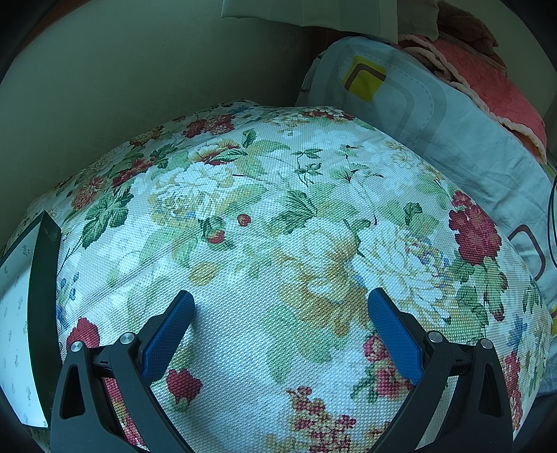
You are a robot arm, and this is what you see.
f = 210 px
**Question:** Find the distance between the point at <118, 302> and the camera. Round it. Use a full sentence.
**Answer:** The depth of the point at <118, 302> is 11 cm.

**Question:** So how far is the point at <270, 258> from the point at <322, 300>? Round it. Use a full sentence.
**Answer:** The straight-line distance between the point at <270, 258> and the point at <322, 300> is 4 cm.

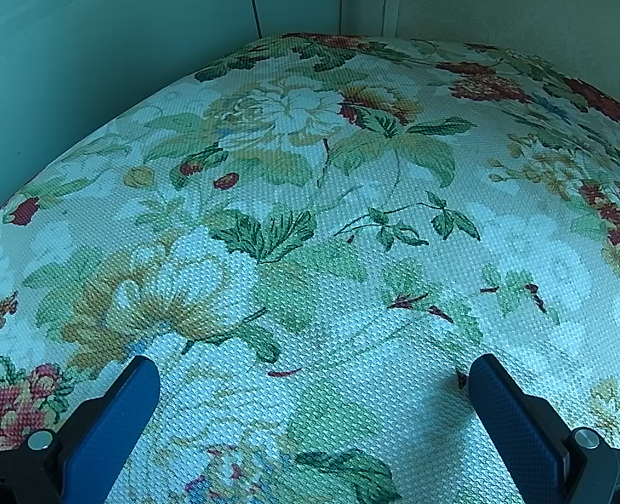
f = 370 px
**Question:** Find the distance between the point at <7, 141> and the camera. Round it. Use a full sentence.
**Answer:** The depth of the point at <7, 141> is 22 cm.

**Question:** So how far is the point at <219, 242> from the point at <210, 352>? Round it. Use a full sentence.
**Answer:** The straight-line distance between the point at <219, 242> and the point at <210, 352> is 5 cm.

